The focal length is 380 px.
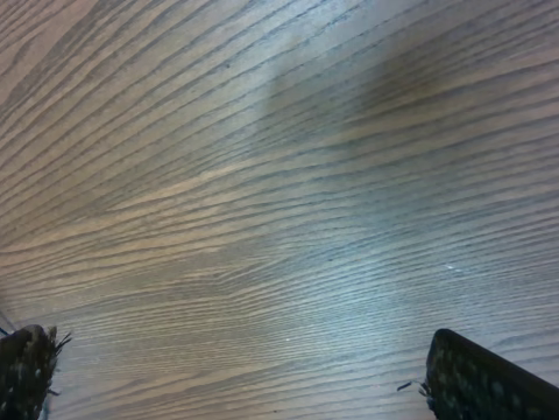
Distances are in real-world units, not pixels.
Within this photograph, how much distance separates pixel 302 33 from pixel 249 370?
0.836 feet

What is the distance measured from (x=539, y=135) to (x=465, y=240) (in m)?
0.066

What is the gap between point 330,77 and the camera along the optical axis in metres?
0.203

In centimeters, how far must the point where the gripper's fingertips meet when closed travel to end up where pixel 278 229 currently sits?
15.5

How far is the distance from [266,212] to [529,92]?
15.1 cm

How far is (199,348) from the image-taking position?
1.025 feet

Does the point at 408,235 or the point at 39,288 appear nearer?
the point at 408,235

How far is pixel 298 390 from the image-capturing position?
0.309 meters

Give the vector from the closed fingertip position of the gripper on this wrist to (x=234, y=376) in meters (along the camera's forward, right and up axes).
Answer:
(0.224, -0.030, -0.107)

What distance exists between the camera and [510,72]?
0.188 meters

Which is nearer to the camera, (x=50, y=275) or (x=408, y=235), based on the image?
(x=408, y=235)

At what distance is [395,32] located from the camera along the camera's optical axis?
188 millimetres

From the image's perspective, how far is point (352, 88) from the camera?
203mm

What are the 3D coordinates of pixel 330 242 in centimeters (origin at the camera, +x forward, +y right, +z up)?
(24.5, 3.2, -2.0)

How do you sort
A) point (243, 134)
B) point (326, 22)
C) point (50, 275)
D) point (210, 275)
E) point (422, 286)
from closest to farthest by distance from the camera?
point (326, 22) < point (243, 134) < point (422, 286) < point (210, 275) < point (50, 275)

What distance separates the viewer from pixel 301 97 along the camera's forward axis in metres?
0.210

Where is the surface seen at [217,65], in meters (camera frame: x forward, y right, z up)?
(0.210, -0.035, 0.081)

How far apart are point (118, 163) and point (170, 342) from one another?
0.160m

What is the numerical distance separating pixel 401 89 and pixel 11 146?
268 millimetres

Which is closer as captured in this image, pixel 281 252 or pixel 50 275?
pixel 281 252

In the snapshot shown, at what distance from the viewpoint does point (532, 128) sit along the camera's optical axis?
19.6cm

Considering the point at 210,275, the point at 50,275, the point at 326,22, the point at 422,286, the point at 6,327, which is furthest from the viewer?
the point at 6,327

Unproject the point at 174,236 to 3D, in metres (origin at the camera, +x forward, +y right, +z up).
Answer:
(0.267, -0.076, -0.019)

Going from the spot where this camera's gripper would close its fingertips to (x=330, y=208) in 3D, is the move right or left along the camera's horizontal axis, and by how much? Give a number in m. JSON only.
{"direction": "right", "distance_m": 0.039}

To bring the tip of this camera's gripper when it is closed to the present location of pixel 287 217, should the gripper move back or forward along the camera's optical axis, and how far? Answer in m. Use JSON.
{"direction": "forward", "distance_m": 0.149}

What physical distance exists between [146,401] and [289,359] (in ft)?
0.555

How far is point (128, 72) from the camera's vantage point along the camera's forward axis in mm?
221
